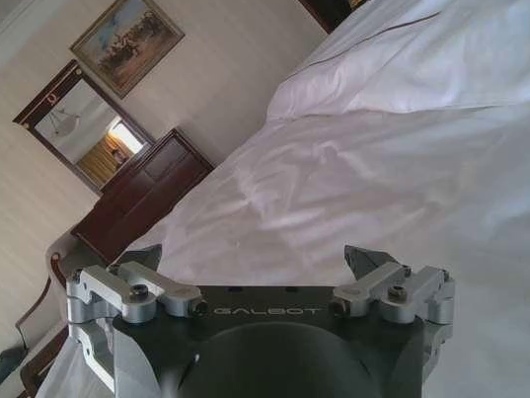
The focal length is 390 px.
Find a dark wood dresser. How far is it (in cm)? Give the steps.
Pixel: (146, 190)
Opposite edges: (89, 245), (191, 145)
Apparent span = sqrt((191 - 89)^2 + (245 - 145)^2) = 143 px
Actual span: about 114.7 cm
Depth = focal length * actual span / apparent span = 390 * 114.7 / 143 = 312.8 cm
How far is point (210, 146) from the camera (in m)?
3.522
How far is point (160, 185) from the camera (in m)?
3.079
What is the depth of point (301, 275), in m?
0.446
